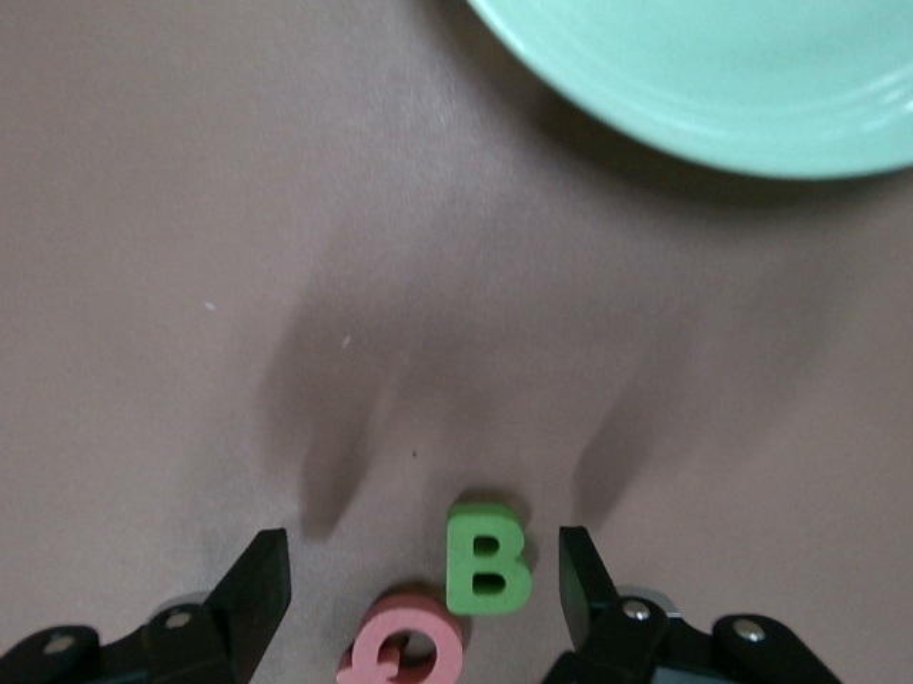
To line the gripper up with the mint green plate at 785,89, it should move 9.4 centimetres right and 12.7 centimetres up.
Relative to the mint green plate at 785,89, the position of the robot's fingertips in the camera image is lower.
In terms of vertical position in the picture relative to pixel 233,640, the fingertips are further up.
